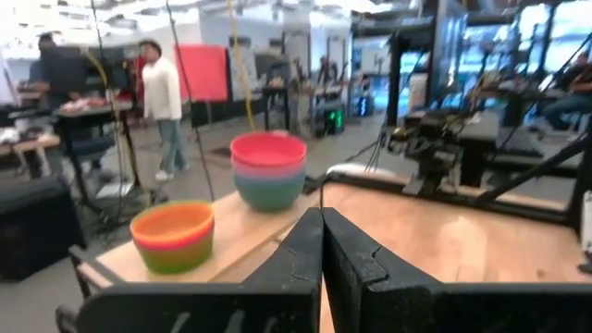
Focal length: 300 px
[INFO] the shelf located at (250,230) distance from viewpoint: 550 millimetres.
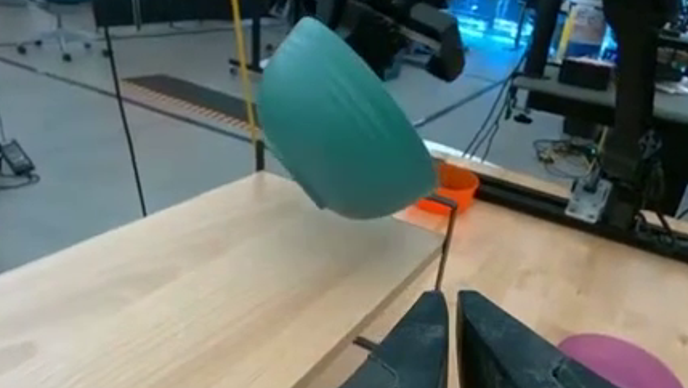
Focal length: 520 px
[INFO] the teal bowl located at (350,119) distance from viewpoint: 304 millimetres.
